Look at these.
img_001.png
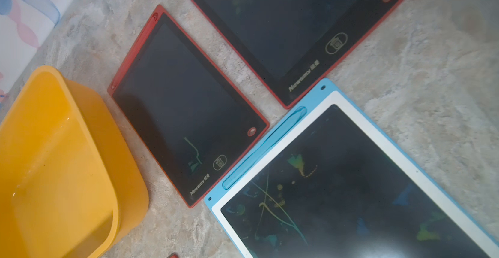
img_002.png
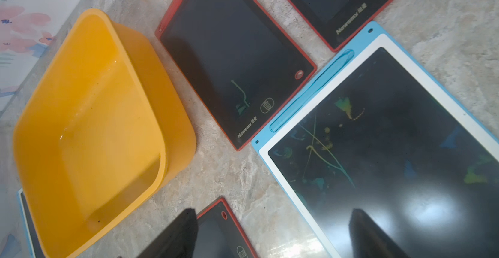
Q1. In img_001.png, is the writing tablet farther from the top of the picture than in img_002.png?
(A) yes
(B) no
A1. A

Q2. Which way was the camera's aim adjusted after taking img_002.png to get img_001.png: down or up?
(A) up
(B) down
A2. A

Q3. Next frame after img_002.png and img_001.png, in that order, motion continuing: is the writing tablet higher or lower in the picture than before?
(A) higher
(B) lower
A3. B

